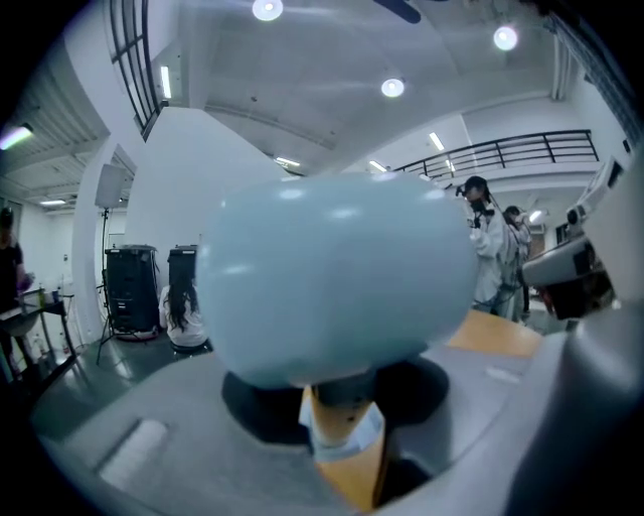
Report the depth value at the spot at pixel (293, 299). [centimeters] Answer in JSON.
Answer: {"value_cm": 6}
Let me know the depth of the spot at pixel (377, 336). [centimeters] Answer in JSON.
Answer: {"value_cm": 7}
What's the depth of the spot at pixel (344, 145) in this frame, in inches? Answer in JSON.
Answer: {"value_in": 162}
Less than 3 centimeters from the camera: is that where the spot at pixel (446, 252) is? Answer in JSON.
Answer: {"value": false}
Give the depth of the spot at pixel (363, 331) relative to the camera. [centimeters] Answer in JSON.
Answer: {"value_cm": 7}
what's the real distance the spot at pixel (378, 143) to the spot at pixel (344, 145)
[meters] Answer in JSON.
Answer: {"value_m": 1.17}
